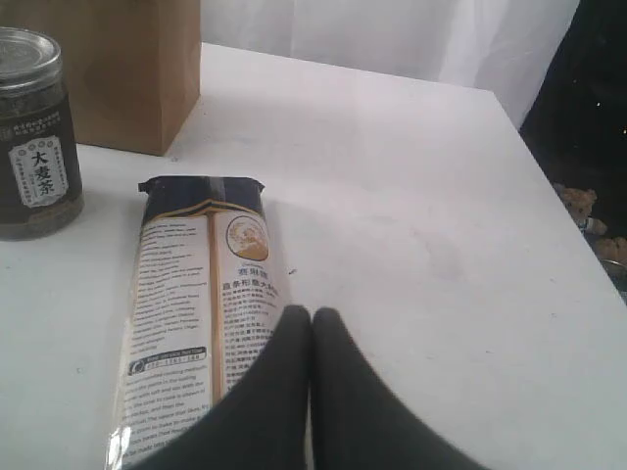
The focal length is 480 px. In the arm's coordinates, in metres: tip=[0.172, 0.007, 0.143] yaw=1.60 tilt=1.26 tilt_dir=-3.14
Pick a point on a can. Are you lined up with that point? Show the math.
Can: at (38, 132)
Going straight down, the gripper lands: below the picture
Gap right in the picture ≈ -0.162 m
Gap up in the picture ≈ 0.193 m
Picture right, in the arm's axes = (cos(yaw), sin(yaw)) = (cos(1.60), sin(1.60)) = (-0.029, 1.000)
Picture up, in the arm's axes = (-sin(yaw), cos(yaw)) = (-1.000, -0.029)
Move = gap right · picture right + gap up · picture up = -0.162 · (-0.029, 1.000) + 0.193 · (-1.000, -0.029) = (-0.188, -0.168) m
Target = tip + move = (0.172, 0.007) + (-0.188, -0.168) = (-0.016, -0.161) m
Length of the move = √((-0.188)² + (-0.168)²) = 0.252 m
Lined up (within 0.02 m)? 0.252 ≥ 0.02, so no
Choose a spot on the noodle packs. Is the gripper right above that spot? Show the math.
Noodle packs: at (201, 295)
Going straight down, the gripper lands: below the picture
Gap right in the picture ≈ -0.053 m
Gap up in the picture ≈ 0.124 m
Picture right, in the arm's axes = (cos(yaw), sin(yaw)) = (cos(1.60), sin(1.60)) = (-0.029, 1.000)
Picture up, in the arm's axes = (-sin(yaw), cos(yaw)) = (-1.000, -0.029)
Move = gap right · picture right + gap up · picture up = -0.053 · (-0.029, 1.000) + 0.124 · (-1.000, -0.029) = (-0.122, -0.057) m
Target = tip + move = (0.172, 0.007) + (-0.122, -0.057) = (0.050, -0.050) m
Length of the move = √((-0.122)² + (-0.057)²) = 0.135 m
Lined up (within 0.02 m)? 0.135 ≥ 0.02, so no
